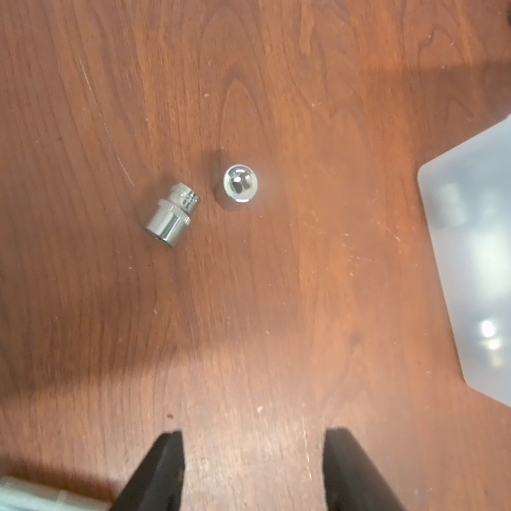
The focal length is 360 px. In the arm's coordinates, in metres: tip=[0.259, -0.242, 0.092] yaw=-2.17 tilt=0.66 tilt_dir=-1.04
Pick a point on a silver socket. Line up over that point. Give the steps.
Silver socket: at (166, 226)
Where the gripper would land: (204, 370)
Gap right in the image ≈ -0.020 m
Gap up in the image ≈ 0.061 m
Image right, in the arm's axes = (cos(yaw), sin(yaw)) = (cos(-2.17), sin(-2.17)) = (-0.564, -0.826)
Image up, in the arm's axes = (-sin(yaw), cos(yaw)) = (0.826, -0.564)
Move = gap right × image right + gap up × image up = -0.020 × (-0.564, -0.826) + 0.061 × (0.826, -0.564) = (0.062, -0.018) m
Goal = tip + move = (0.259, -0.242) + (0.062, -0.018) = (0.321, -0.260) m
Length of the move = √(0.062² + (-0.018)²) = 0.065 m
Already lined up (within 0.02 m)? 0.065 ≥ 0.02, so no
